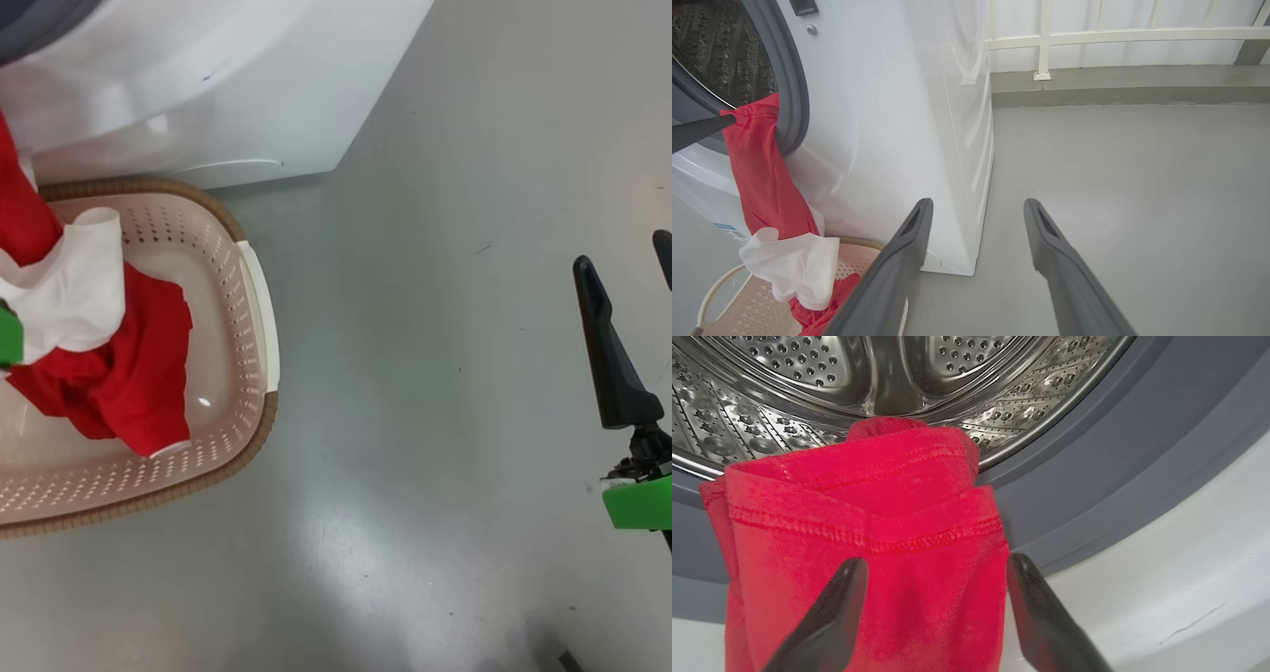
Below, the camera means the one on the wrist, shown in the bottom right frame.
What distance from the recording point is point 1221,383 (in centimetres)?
10.4

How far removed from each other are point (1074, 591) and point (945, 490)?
0.072 meters

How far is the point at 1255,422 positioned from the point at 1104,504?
0.048 m

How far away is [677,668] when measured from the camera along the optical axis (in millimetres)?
154

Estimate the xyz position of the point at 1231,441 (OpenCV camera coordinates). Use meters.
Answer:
(0.076, -0.018, 0.105)

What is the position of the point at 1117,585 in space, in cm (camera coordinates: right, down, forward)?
(6.3, 3.6, 15.4)

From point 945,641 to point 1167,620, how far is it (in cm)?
10.8

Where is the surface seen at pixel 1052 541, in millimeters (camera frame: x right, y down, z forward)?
(30, 14, 132)

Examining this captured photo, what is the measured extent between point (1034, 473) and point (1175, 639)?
104mm

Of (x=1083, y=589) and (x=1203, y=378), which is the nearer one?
(x=1203, y=378)

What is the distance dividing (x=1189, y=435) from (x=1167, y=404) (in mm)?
18

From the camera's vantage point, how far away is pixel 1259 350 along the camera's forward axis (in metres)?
0.095

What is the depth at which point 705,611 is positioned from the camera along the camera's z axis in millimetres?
134

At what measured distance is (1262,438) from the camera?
11.1 cm

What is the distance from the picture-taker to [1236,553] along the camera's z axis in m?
0.146

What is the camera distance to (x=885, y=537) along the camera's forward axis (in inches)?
5.26

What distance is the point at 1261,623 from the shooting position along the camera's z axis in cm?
15.8

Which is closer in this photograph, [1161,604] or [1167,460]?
[1167,460]

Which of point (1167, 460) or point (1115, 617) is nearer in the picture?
point (1167, 460)

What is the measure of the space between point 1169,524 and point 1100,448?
0.038 m

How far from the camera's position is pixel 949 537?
13.8 centimetres
